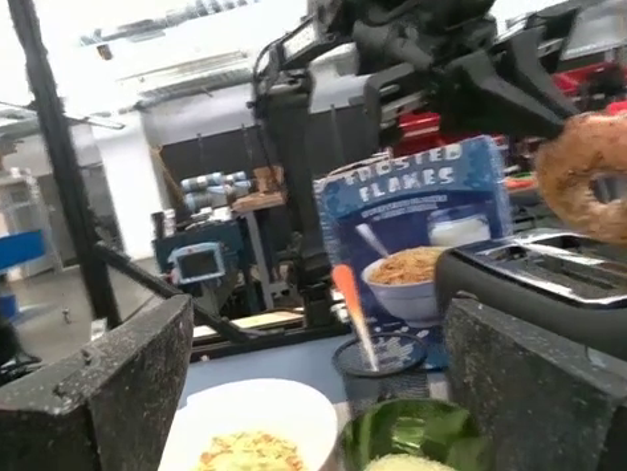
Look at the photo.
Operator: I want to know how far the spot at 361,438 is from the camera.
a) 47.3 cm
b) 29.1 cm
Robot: b)
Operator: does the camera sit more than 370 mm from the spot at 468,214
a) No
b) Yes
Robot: b)
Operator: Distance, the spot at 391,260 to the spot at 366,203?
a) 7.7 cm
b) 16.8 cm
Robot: a)
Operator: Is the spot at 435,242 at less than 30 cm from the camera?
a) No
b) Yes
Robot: a)
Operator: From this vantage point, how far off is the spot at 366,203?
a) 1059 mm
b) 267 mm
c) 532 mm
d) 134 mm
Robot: c)
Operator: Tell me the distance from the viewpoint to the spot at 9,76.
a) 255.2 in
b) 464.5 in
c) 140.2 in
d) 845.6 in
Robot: c)
